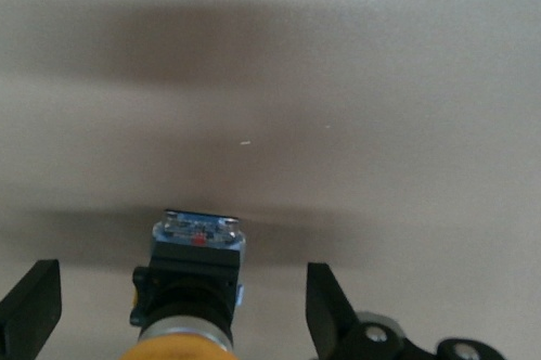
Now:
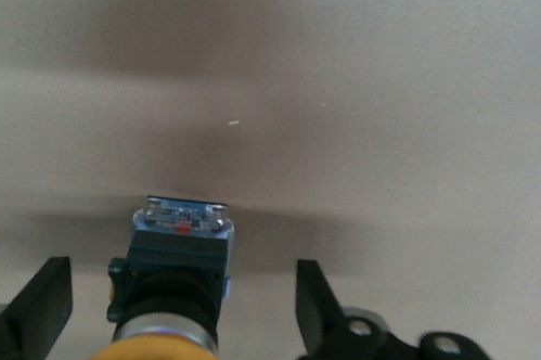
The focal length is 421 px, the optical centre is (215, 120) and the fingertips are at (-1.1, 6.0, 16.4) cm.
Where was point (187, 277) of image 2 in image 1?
[204, 284]
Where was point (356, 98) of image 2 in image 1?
[357, 109]
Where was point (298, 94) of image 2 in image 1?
[303, 107]
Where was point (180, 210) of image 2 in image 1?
[195, 223]
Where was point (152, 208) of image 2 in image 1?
[169, 221]
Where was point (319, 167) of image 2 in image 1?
[324, 175]
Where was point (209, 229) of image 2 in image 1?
[223, 241]
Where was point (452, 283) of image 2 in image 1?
[453, 280]
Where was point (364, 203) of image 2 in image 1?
[368, 209]
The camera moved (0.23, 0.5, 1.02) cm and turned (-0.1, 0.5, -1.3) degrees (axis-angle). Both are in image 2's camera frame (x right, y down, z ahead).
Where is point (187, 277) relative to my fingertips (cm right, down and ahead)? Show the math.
Same point in image 1: (204, 284)
Lens distortion: small, but the parallax is too slight for a reliable depth
Depth by eye ≈ 12.7 cm
Right of the camera = (x - centre x) × depth / focal length = (187 - 215) × 12.7 / 421 = -0.8 cm
Down from the camera = (y - centre y) × depth / focal length = (277 - 120) × 12.7 / 421 = 4.7 cm
Offset = (right, down, depth) - fingertips = (-0.8, 4.7, 12.7) - (-1.1, 6.0, 16.4) = (0.3, -1.3, -3.7) cm
Would closing now pinch that exact spot? maybe
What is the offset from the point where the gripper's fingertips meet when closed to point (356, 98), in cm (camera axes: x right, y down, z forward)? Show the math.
Same point in image 1: (357, 109)
Lens distortion: small, but the parallax is too slight for a reliable depth
Depth by eye ≈ 15.4 cm
Right of the camera = (x - centre x) × depth / focal length = (356 - 215) × 15.4 / 421 = 5.2 cm
Down from the camera = (y - centre y) × depth / focal length = (98 - 120) × 15.4 / 421 = -0.8 cm
Offset = (right, down, depth) - fingertips = (5.2, -0.8, 15.4) - (-1.1, 6.0, 16.4) = (6.3, -6.8, -1.0) cm
Would closing now pinch that exact spot? no
